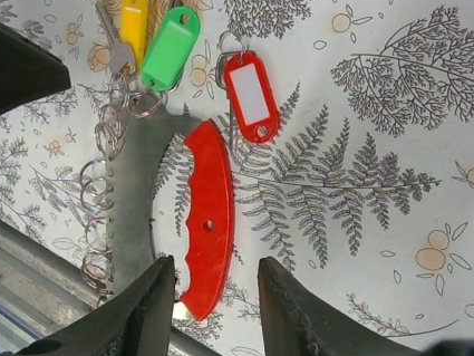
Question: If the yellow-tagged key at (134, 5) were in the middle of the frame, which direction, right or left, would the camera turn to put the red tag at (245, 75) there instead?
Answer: Right.

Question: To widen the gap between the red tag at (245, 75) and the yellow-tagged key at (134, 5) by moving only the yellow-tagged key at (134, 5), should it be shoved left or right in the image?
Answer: Left.

